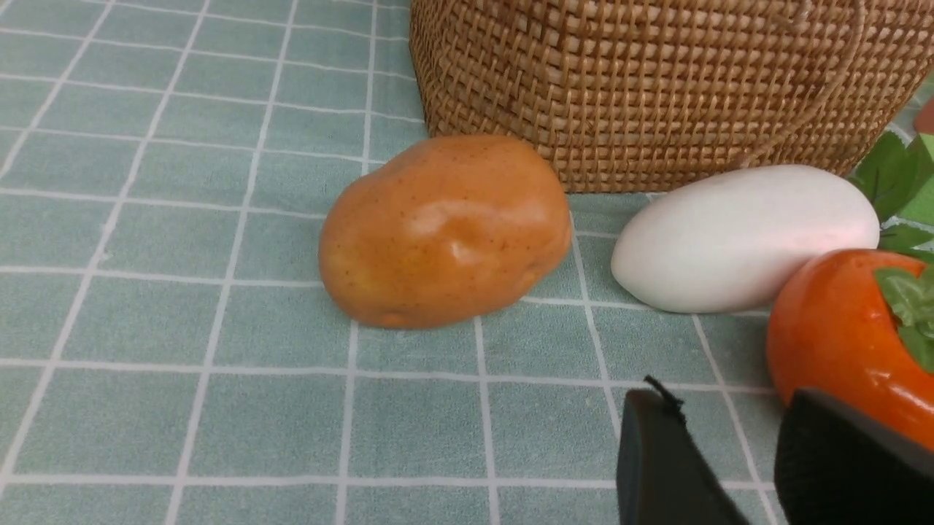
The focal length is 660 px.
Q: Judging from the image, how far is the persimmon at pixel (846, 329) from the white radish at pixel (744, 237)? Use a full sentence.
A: The distance separating the persimmon at pixel (846, 329) and the white radish at pixel (744, 237) is roughly 5.8 cm.
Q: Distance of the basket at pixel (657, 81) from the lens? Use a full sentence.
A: The camera is separated from the basket at pixel (657, 81) by 28.4 cm.
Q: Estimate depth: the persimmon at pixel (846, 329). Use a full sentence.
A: Looking through the camera, the persimmon at pixel (846, 329) is about 21.3 cm away.
